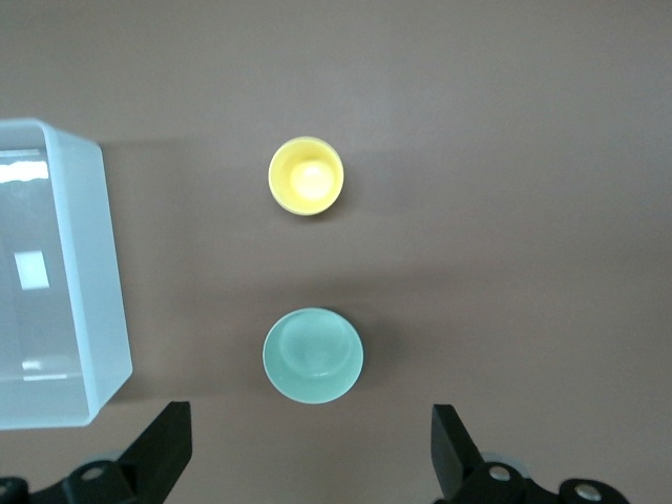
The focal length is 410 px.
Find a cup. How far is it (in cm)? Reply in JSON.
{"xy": [306, 175], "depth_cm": 48.9}
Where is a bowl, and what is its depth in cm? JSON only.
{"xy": [313, 355], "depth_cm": 53.3}
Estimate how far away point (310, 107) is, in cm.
48.0
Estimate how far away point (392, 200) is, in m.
0.496
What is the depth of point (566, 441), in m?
0.545
